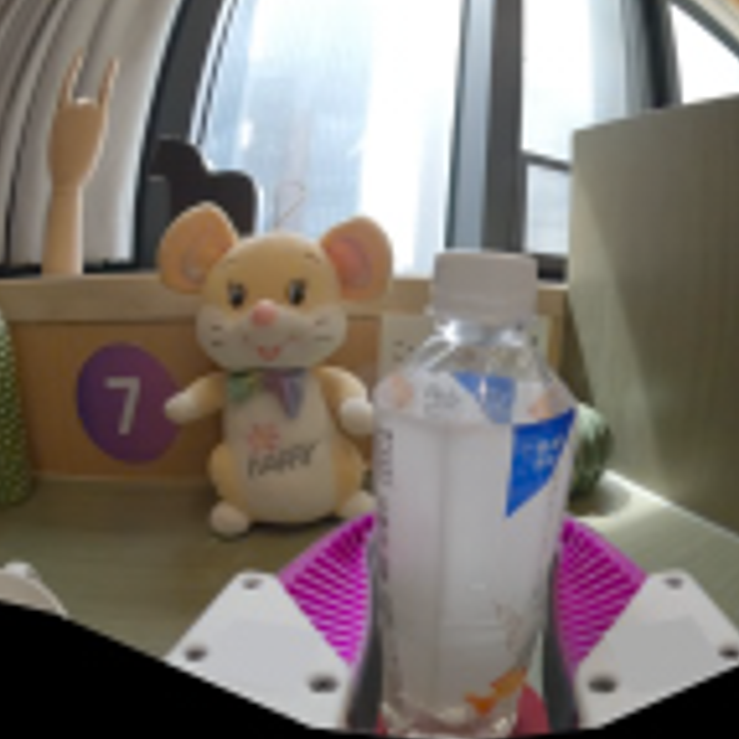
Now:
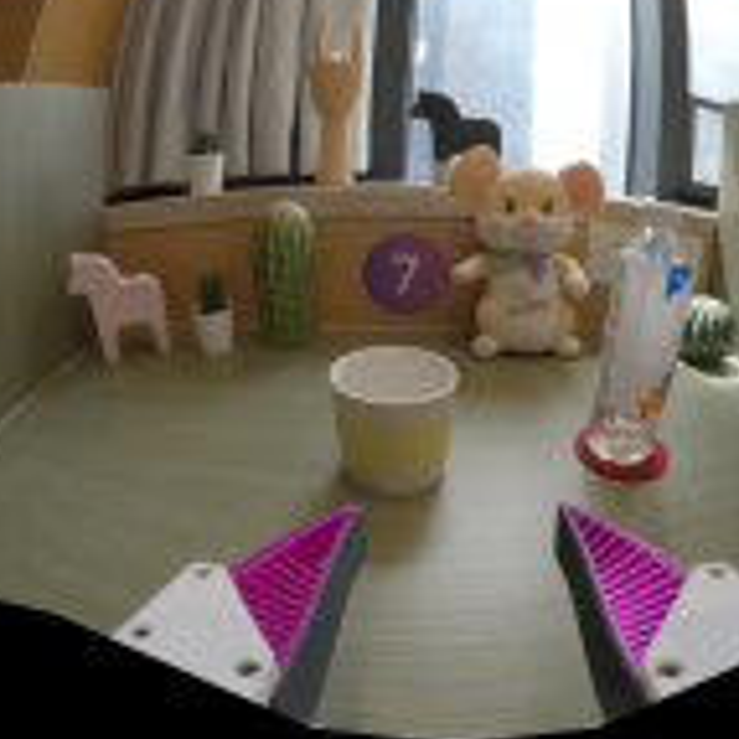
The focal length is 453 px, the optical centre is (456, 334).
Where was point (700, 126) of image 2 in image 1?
[531, 189]
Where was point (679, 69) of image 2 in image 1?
[510, 121]
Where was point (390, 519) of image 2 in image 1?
out of view
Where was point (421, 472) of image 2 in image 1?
out of view
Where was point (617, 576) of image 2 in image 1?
on the gripper
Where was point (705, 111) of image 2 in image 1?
[538, 169]
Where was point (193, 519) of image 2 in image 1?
out of view
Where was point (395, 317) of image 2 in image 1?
[123, 465]
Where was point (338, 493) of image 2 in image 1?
out of view
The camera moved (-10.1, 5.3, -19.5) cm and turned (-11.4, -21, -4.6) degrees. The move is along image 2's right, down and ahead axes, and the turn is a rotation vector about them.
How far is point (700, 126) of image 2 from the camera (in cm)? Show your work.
Same point in image 1: (531, 189)
Lens distortion: too large to triangulate
Estimated depth ≈ 110.3 cm
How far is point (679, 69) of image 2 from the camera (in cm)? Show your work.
Same point in image 1: (510, 121)
Lens distortion: too large to triangulate
Estimated depth ≈ 101.1 cm
